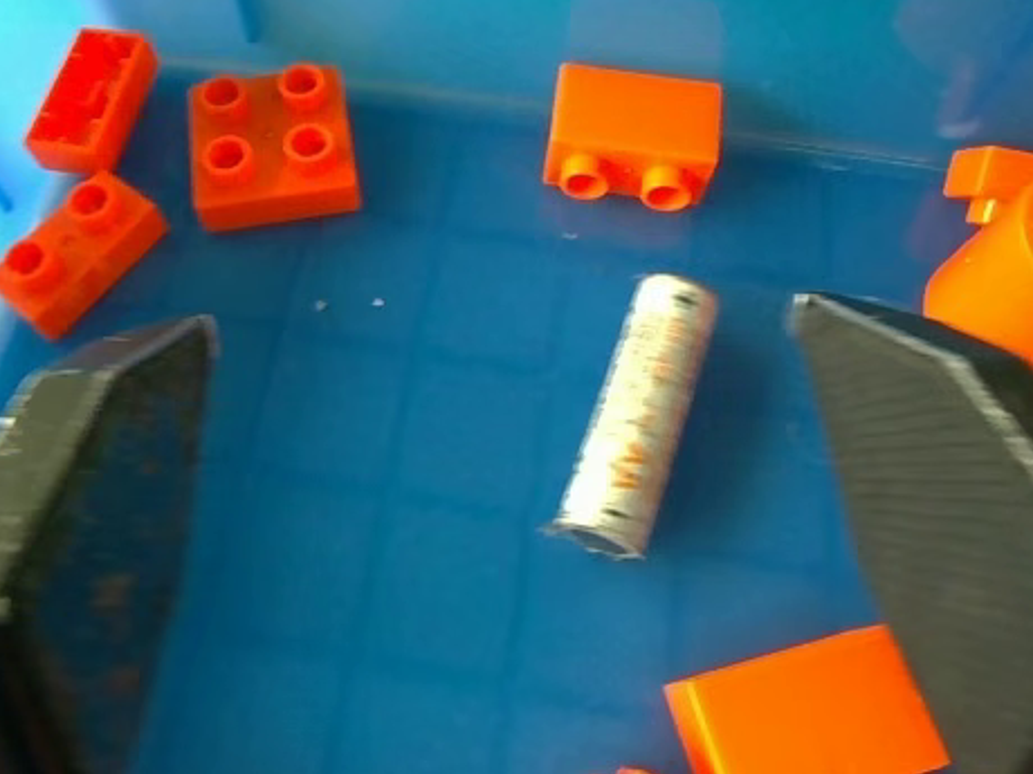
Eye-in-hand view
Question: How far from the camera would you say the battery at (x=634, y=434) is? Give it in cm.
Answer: 14.6 cm, roughly.

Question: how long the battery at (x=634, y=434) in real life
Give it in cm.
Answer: Looks like 5.0 cm.

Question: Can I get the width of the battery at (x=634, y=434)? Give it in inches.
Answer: Looks like 0.6 in.

